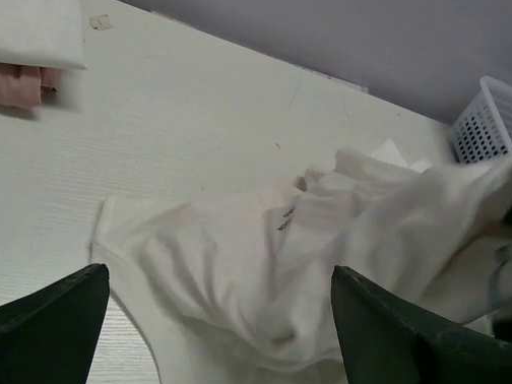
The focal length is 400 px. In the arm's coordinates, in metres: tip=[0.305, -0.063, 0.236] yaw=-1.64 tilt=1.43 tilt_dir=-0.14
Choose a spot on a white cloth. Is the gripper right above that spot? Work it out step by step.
White cloth: at (232, 382)
Going straight down, the gripper lands at: (102, 371)
Error right in the image ≈ 0.109 m
Error up in the image ≈ -0.001 m
Image right, in the arm's axes = (cos(yaw), sin(yaw)) = (cos(-1.64), sin(-1.64)) = (-0.069, -0.998)
Image up, in the arm's axes = (-sin(yaw), cos(yaw)) = (0.998, -0.069)
Move = error right × image right + error up × image up = 0.109 × (-0.069, -0.998) + (-0.001) × (0.998, -0.069) = (-0.009, -0.109) m
Target = tip + move = (0.305, -0.063) + (-0.009, -0.109) = (0.296, -0.172) m
Distance to move = √((-0.009)² + (-0.109)²) = 0.109 m
Lined up (within 0.02 m)? 0.109 ≥ 0.02, so no
